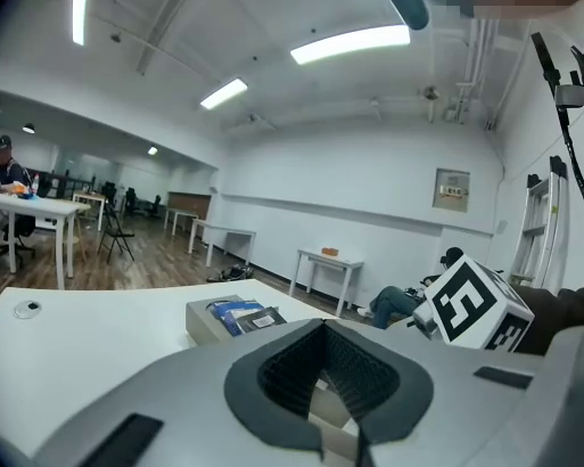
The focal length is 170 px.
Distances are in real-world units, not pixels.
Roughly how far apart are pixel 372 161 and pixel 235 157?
3435 mm

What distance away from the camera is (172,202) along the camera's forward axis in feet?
20.709

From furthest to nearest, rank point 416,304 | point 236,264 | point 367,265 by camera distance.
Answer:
point 236,264, point 367,265, point 416,304

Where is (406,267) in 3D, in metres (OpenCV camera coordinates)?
(1.516, 0.455, 1.962)

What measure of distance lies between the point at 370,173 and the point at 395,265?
138.2 cm

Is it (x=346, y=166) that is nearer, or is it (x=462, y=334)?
(x=462, y=334)

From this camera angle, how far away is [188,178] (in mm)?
5749

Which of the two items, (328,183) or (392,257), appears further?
(328,183)

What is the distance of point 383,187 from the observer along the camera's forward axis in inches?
85.25

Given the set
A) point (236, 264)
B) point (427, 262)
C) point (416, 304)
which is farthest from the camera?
point (236, 264)

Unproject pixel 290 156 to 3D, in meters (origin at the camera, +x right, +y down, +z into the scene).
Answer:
(-0.049, -1.474, 3.179)

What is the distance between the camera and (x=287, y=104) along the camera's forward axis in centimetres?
285.9

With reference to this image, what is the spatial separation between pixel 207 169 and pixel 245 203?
231.6 centimetres

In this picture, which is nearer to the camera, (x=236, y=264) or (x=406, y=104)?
(x=406, y=104)

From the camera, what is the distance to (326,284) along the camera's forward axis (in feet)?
8.590

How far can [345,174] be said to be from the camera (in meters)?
2.512

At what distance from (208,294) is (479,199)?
2790mm

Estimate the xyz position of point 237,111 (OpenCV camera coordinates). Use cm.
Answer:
(-131.0, -273.3, 343.1)

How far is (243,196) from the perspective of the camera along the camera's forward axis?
387.1 centimetres

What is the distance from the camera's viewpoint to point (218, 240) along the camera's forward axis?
14.393 ft

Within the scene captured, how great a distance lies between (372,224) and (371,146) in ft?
4.036

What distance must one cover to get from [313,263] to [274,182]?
173.2 cm

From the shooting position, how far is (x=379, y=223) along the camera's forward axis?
7.309 ft
